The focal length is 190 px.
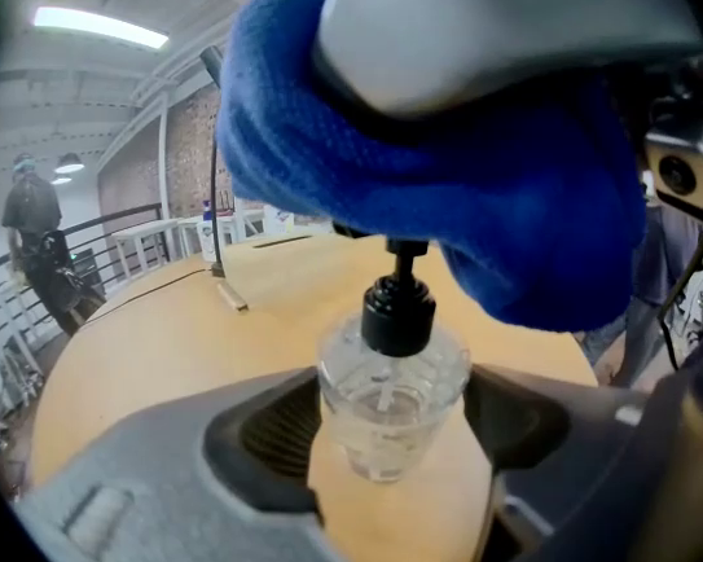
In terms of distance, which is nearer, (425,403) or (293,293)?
(425,403)

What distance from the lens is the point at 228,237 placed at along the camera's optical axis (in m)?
1.394

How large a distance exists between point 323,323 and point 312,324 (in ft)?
0.047

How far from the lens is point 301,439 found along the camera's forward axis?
0.176 ft

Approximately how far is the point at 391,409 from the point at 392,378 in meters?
0.013

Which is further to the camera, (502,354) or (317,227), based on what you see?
(317,227)

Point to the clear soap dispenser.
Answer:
[389,381]

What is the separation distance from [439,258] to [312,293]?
1.224 feet

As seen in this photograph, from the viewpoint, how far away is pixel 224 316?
283 mm

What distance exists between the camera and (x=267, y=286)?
1.036 ft

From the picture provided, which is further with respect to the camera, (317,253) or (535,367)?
(317,253)

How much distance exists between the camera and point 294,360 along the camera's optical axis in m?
0.214

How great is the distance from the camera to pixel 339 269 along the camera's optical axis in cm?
42.6

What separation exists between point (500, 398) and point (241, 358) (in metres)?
0.249

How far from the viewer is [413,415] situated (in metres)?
0.067

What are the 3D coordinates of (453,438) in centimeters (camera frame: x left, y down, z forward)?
(-7.8, 13.2, 12.2)

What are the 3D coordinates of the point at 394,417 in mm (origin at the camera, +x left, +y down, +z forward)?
(-15, 54, 67)

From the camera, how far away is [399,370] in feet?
0.232
